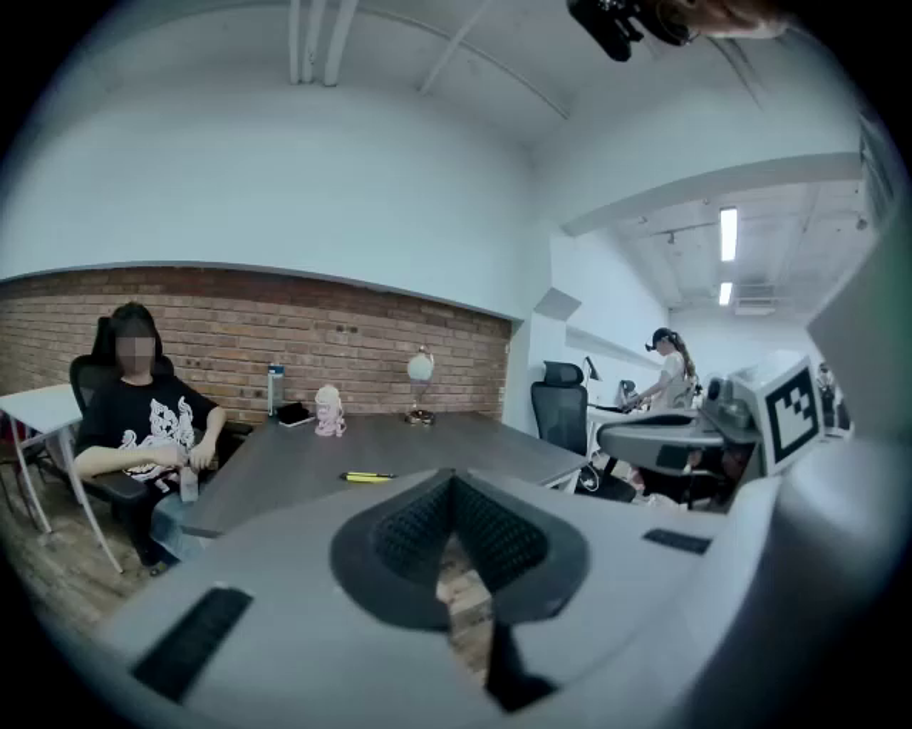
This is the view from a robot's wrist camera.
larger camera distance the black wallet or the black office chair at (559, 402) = The black office chair
